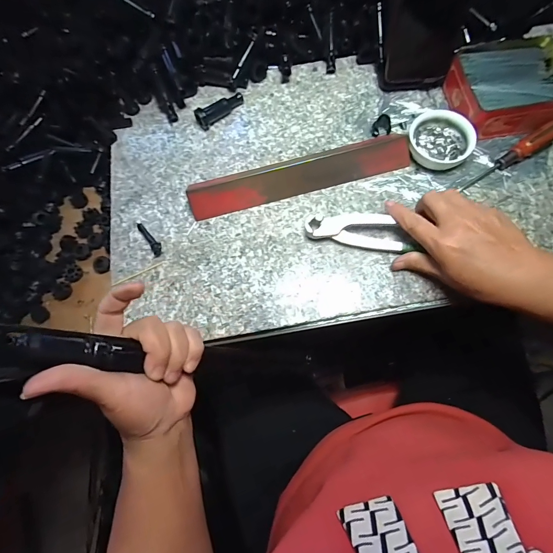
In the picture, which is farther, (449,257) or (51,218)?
(51,218)

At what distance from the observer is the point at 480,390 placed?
1.576 feet

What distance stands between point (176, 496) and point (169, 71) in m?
0.46

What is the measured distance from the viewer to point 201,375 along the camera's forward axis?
497 mm

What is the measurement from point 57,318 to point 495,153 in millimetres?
557

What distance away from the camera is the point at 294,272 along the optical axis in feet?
1.20

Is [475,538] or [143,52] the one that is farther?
[143,52]

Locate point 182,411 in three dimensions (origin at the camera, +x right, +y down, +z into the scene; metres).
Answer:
(-0.077, 0.110, 0.285)

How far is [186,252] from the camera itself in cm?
38.4

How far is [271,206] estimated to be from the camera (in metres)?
0.40

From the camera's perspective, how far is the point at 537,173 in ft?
1.26

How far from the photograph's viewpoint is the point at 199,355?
0.29m

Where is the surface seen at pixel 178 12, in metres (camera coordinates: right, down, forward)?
(-0.121, -0.328, 0.415)

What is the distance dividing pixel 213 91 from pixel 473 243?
1.252 ft

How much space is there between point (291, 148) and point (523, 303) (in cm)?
29.9

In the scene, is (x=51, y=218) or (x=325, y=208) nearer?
(x=325, y=208)

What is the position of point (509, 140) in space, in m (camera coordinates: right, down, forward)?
(0.285, -0.167, 0.397)

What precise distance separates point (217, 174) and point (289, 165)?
9.1cm

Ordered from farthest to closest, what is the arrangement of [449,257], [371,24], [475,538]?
[371,24] > [449,257] > [475,538]

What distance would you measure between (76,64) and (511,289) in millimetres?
534

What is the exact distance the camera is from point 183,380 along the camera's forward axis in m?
0.29

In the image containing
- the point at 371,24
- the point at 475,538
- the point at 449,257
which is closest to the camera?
the point at 475,538

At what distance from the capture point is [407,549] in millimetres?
210
